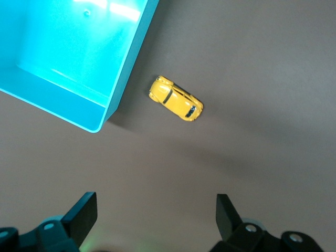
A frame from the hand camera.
the car at (175, 104) from gripper fingertips	23.3 cm
